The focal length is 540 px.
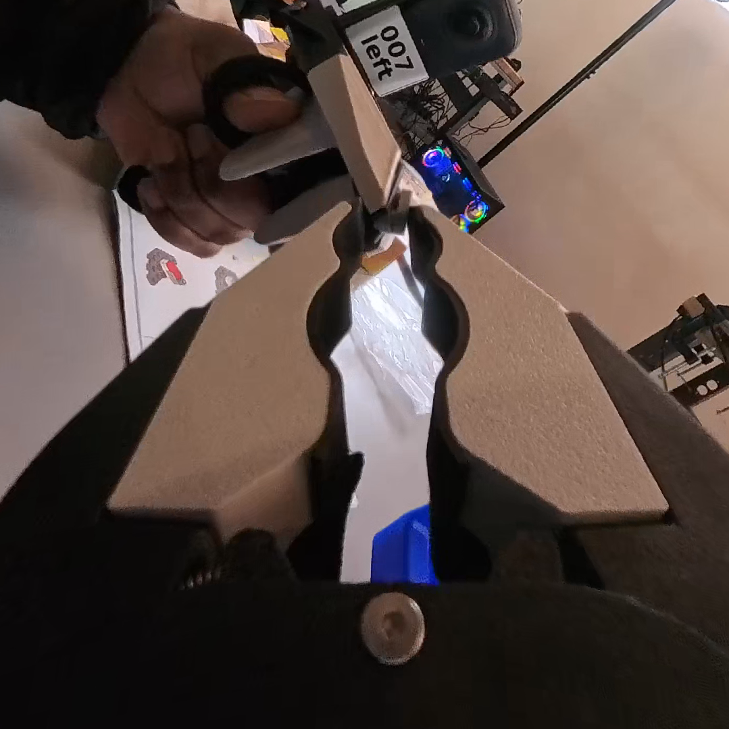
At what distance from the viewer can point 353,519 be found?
1.067ft

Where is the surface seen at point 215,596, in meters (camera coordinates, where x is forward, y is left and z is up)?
(0.059, 0.014, -0.021)

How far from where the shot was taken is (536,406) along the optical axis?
80mm

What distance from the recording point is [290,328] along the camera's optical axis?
9.2cm

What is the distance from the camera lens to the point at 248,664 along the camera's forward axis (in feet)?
0.18

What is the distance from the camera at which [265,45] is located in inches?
19.53

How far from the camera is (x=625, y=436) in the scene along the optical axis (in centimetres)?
7.6

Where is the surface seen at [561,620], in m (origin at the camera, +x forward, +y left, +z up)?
(0.057, -0.019, -0.023)

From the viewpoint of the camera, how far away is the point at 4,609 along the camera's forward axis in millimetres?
63

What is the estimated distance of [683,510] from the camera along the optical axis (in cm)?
6.8

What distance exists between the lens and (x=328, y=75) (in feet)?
0.53

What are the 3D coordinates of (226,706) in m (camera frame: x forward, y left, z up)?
(0.053, 0.011, -0.027)
